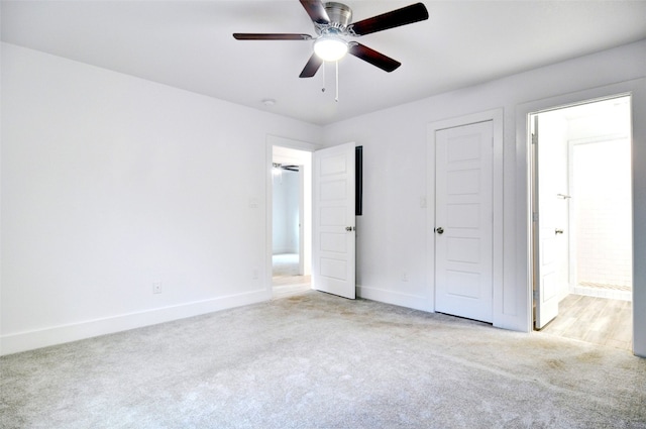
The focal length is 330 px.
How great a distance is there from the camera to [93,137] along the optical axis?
3068mm

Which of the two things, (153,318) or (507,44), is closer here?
(507,44)

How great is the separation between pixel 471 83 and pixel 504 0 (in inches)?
54.7

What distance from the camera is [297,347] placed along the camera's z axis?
108 inches

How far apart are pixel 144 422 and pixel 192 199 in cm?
240

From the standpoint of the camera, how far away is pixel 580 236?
4.84 m

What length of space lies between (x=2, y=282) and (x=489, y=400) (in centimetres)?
363

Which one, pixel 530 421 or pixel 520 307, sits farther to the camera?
pixel 520 307

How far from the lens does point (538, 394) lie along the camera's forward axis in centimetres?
203

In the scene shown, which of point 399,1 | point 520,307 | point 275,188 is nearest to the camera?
point 399,1

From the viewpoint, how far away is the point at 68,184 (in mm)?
2928

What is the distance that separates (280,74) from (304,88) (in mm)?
413

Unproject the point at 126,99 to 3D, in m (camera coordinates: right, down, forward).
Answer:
(-1.94, -1.14, 3.26)

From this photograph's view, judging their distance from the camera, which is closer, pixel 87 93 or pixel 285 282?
pixel 87 93

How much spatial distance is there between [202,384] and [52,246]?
74.4 inches

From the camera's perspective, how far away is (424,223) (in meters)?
3.91

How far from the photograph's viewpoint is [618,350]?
8.84ft

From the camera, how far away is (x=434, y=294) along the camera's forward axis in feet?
12.5

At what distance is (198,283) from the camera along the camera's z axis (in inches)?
148

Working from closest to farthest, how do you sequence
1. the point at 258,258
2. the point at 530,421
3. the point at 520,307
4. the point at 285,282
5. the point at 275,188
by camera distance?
the point at 530,421, the point at 520,307, the point at 258,258, the point at 285,282, the point at 275,188

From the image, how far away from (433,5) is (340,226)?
2.92 meters

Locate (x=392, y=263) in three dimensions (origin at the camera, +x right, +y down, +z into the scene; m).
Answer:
(0.89, 0.63, 4.23)

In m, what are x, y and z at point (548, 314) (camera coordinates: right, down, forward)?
(2.36, 1.04, 3.45)
